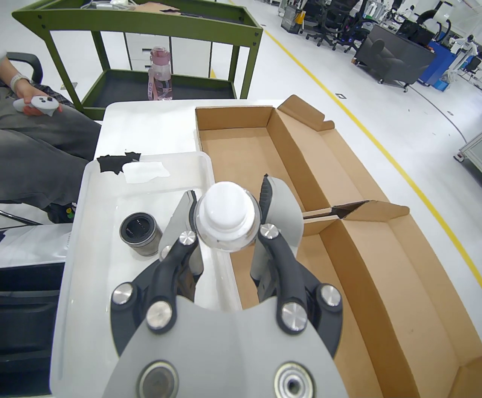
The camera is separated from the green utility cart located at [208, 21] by 503 millimetres.
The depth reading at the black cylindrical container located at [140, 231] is 305 millimetres.
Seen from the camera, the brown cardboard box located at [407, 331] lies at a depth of 238 millimetres.
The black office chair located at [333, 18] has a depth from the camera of 3047 millimetres.
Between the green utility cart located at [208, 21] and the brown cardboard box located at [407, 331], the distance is 829 millimetres.
